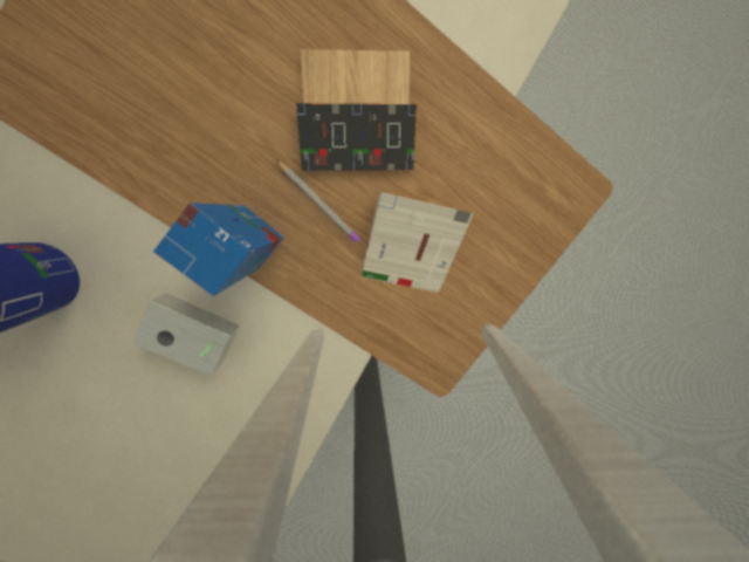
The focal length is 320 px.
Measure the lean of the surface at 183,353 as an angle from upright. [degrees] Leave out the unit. 90
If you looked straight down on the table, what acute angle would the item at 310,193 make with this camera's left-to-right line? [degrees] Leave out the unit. 45
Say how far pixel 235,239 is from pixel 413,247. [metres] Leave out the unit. 0.205
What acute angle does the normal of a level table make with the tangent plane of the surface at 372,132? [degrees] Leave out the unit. 81
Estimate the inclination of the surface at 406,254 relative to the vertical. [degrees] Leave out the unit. 65
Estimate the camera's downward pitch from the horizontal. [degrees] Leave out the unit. 77
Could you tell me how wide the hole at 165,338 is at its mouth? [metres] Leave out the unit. 0.021
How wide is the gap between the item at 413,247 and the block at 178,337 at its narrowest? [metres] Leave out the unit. 0.174
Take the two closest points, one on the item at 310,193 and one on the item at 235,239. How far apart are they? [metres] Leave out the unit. 0.058
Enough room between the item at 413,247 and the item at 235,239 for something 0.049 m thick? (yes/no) yes
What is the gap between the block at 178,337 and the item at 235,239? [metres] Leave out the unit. 0.083
